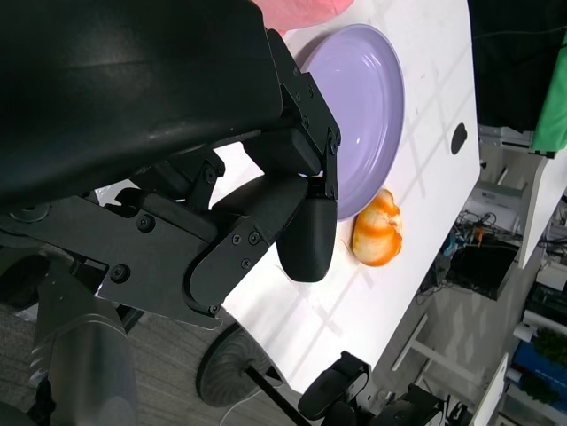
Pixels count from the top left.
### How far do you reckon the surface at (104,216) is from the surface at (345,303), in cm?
Around 49.7 centimeters.

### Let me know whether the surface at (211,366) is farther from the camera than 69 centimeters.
yes

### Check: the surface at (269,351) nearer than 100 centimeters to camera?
yes

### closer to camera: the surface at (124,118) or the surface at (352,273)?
The surface at (124,118) is closer to the camera.

